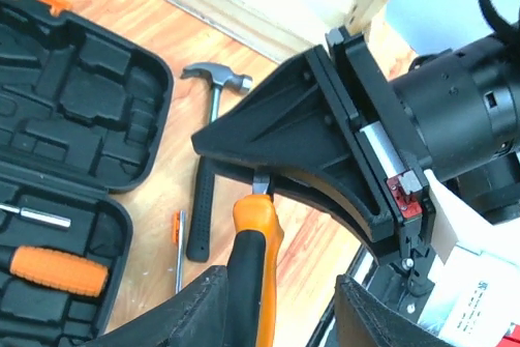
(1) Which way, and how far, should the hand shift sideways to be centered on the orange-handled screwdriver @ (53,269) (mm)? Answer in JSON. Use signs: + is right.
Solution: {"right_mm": -163}
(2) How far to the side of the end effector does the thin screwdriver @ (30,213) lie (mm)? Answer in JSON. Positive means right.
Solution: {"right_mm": -187}
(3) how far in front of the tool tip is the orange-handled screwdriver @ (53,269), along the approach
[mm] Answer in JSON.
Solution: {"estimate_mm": 74}
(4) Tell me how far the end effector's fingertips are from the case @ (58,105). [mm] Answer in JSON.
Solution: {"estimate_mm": 284}
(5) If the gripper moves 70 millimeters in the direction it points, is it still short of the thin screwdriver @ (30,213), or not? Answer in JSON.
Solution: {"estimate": true}
